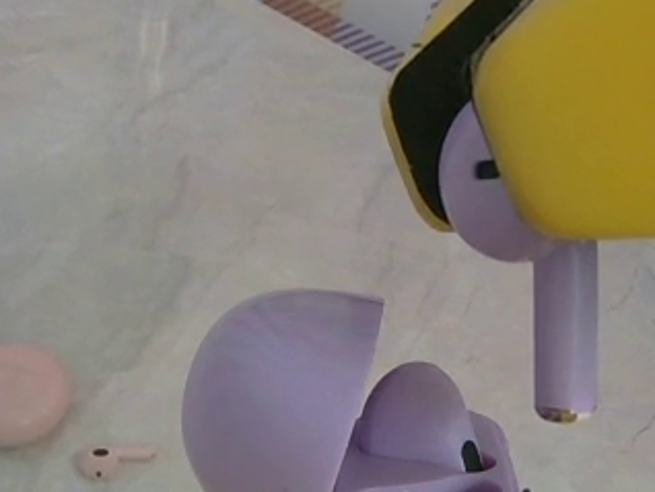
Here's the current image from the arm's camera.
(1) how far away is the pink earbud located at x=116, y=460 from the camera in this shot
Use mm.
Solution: approx. 366 millimetres
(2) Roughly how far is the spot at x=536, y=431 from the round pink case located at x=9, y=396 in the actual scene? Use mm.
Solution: approx. 269 millimetres
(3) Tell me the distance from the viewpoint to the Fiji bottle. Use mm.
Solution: not in the image
